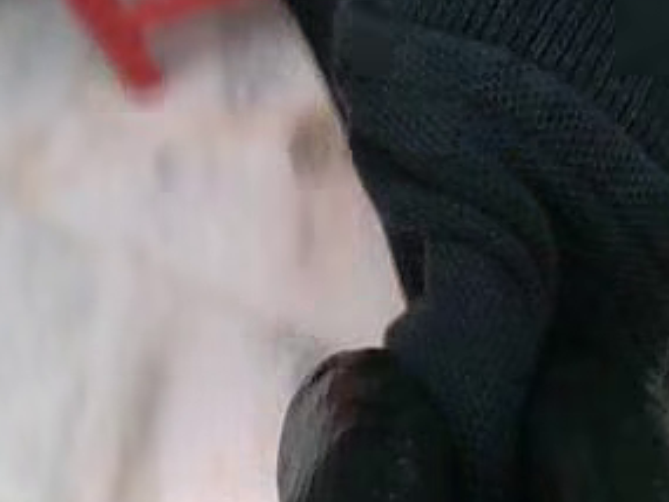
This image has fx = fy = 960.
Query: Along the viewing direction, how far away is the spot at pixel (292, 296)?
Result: Approx. 0.965 metres.
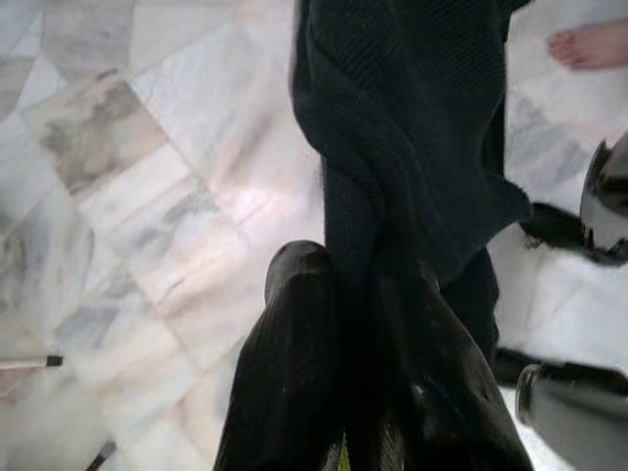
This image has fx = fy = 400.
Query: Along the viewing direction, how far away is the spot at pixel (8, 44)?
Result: Approx. 1.141 metres.
